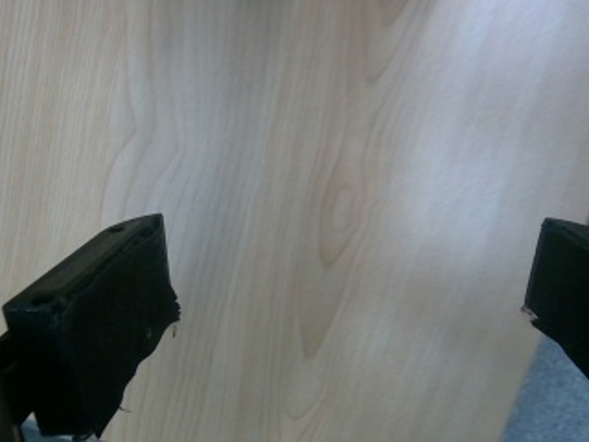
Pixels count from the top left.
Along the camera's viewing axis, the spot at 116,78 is 21.7 cm out.
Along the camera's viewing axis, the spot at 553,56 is 18.5 cm out.
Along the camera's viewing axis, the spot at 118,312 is 7.4 cm out.
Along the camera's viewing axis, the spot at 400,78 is 19.6 cm out.
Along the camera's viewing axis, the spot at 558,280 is 8.4 cm out.
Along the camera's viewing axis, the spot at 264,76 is 20.6 cm out.
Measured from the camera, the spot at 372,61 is 19.7 cm away.
